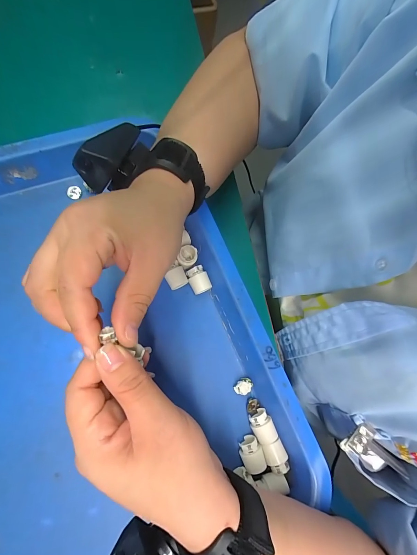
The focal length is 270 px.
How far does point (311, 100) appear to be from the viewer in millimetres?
243

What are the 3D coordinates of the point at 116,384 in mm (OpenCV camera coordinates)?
(-51, 60, 142)

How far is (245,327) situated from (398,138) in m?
0.175

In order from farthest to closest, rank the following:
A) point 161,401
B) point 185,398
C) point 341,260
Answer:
1. point 185,398
2. point 341,260
3. point 161,401

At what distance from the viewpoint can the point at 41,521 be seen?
21.5 cm

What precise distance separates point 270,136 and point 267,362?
8.89 inches

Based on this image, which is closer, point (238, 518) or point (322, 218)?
point (238, 518)

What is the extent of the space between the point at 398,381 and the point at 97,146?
26.2 centimetres

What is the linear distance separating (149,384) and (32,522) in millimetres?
208

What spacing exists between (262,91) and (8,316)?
1.069 ft

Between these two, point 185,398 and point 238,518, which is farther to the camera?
point 185,398

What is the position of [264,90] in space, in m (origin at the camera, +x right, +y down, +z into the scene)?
(0.050, -0.172, 0.262)

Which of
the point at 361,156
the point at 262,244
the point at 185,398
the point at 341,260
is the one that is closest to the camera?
the point at 361,156

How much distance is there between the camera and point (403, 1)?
163 mm

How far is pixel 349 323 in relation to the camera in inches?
8.05

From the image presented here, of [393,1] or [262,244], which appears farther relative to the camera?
[262,244]

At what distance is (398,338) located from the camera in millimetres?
182

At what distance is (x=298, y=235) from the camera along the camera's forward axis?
0.771 ft

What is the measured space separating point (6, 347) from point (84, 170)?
0.186m

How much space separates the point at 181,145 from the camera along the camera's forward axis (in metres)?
0.211

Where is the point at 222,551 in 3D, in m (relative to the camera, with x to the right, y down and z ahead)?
(0.007, 0.146, 0.135)

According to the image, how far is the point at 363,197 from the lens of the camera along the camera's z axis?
7.78 inches

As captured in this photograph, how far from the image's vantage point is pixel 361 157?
0.193 meters
